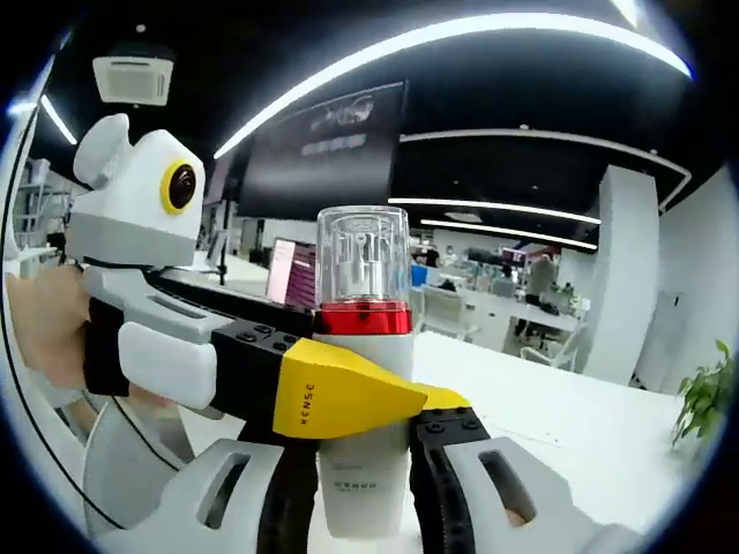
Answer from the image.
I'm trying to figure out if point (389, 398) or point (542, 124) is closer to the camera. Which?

Point (389, 398), by the look of it.

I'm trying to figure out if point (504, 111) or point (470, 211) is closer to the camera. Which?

Point (504, 111), by the look of it.

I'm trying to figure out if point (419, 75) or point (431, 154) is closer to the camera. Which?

Point (419, 75), by the look of it.

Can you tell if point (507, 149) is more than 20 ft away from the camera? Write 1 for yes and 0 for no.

0

